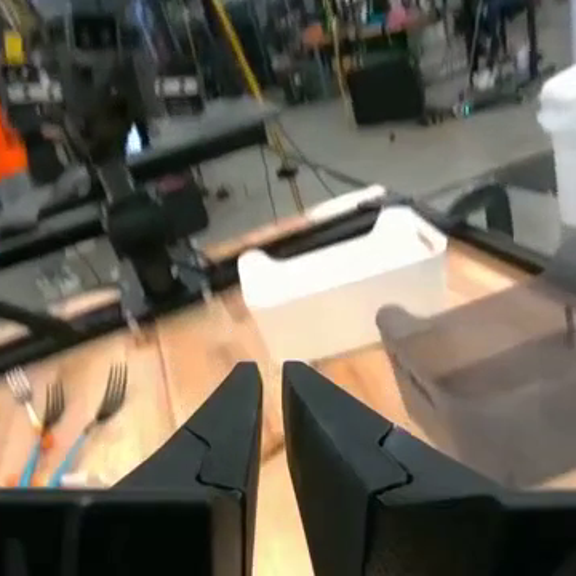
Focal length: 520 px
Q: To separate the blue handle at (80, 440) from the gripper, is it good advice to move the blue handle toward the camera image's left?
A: yes
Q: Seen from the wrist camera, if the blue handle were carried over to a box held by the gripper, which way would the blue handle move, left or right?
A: right
